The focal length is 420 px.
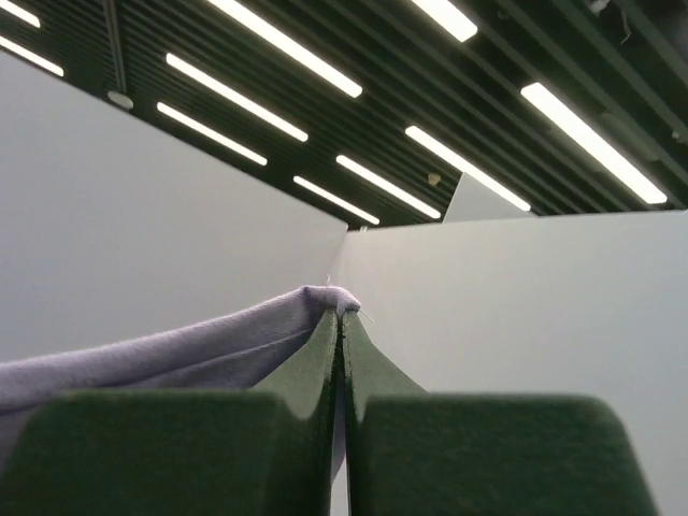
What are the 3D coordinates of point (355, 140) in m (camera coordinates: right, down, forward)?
(0.085, -0.952, 3.284)

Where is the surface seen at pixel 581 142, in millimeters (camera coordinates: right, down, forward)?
(1243, -632, 2199)

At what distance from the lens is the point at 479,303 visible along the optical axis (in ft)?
1.611

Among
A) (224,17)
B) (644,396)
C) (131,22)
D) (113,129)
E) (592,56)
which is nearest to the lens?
(644,396)

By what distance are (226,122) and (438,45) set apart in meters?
2.416

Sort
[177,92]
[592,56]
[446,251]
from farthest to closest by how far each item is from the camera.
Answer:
[177,92] > [592,56] > [446,251]

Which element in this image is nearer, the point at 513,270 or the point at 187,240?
the point at 513,270

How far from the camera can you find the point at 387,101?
8.549 feet

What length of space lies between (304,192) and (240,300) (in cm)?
414.6

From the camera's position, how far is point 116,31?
291.6cm

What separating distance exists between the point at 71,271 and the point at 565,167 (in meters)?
2.703

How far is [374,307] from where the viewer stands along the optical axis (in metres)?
0.706

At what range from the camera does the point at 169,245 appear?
0.815m

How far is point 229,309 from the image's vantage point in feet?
2.822

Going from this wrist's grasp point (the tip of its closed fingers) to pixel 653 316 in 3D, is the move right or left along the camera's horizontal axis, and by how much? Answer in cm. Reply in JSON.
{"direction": "right", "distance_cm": 23.7}

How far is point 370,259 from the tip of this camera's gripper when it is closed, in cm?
65.0

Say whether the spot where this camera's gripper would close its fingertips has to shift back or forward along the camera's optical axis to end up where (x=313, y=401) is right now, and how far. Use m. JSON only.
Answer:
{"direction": "back", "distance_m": 0.078}

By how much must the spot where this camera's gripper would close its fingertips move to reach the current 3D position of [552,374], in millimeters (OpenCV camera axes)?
(186, 81, 225)

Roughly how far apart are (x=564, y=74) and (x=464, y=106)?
55.1 centimetres

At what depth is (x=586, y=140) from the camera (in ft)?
7.125

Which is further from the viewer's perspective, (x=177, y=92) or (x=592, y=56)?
(x=177, y=92)

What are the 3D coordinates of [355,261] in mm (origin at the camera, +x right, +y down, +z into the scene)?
(22, -2, 852)

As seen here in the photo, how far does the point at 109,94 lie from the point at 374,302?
427.3 centimetres

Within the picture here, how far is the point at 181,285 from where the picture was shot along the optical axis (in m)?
0.823

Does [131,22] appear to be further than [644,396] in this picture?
Yes

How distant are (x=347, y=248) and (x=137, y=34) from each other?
2.922 meters

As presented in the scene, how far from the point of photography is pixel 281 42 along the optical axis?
237.6 cm
